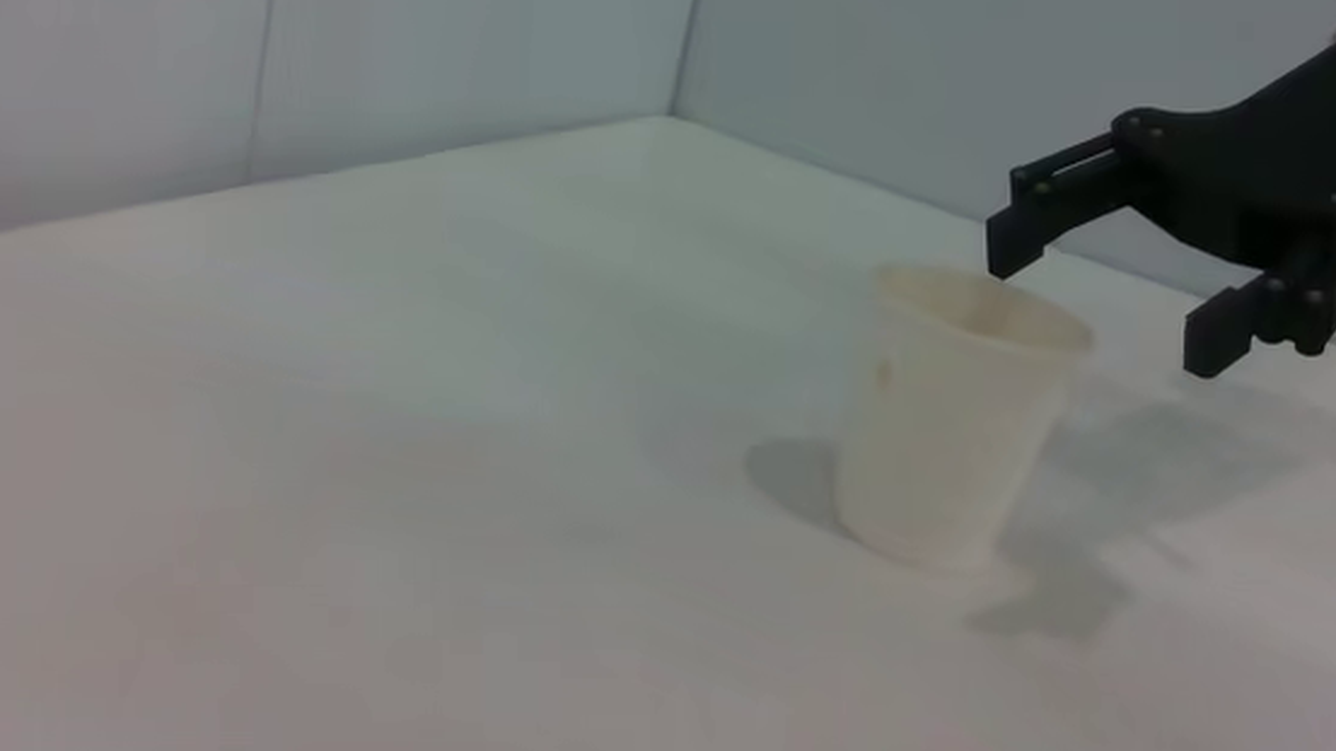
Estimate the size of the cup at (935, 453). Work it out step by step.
Actual span ~ 9.6 cm
Opposite edges: (900, 560), (994, 278)
Apparent span = sqrt((994 - 900)**2 + (560 - 278)**2) = 297 px
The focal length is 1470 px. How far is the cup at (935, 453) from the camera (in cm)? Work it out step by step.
Depth = focal length * actual span / apparent span = 1470 * 9.6 / 297 = 47.5 cm
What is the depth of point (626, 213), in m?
0.743
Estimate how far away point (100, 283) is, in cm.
51.1
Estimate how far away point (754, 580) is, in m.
0.428
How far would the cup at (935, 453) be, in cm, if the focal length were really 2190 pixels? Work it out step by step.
Depth = focal length * actual span / apparent span = 2190 * 9.6 / 297 = 70.8 cm
